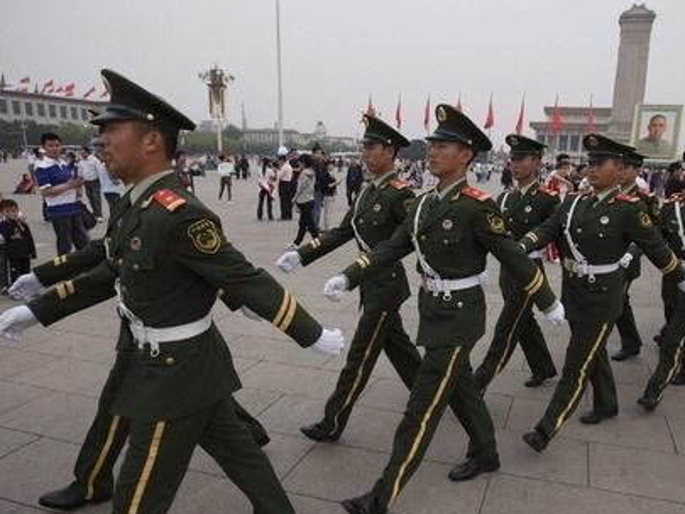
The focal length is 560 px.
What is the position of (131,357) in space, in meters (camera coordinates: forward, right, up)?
(2.87, -0.99, -0.49)

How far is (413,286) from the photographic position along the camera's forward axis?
9.05 m

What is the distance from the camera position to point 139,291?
238 cm

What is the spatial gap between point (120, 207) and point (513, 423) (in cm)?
317

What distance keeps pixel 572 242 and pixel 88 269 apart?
10.4ft

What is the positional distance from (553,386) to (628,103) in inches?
2561

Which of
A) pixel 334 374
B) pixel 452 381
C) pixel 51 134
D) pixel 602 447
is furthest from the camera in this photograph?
pixel 51 134

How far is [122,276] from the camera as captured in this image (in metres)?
2.43

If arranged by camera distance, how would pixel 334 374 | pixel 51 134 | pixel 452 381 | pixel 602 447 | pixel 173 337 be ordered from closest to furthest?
pixel 173 337 → pixel 452 381 → pixel 602 447 → pixel 334 374 → pixel 51 134

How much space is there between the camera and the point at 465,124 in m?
3.30

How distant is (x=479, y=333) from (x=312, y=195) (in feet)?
29.0

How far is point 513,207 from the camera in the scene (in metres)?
5.83

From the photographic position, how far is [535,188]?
5697 mm

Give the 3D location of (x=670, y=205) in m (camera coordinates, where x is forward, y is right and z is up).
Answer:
(4.90, 3.07, 0.49)

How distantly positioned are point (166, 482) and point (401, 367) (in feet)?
6.50

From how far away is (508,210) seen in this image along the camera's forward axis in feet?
19.3

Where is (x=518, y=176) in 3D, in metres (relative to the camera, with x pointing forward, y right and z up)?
(5.64, 1.82, 0.83)

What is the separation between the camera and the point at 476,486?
11.0 ft

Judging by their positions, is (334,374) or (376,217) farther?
(334,374)

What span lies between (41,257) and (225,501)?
8622mm

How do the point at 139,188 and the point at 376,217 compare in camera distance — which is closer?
the point at 139,188

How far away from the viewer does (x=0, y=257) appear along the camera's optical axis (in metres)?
8.15
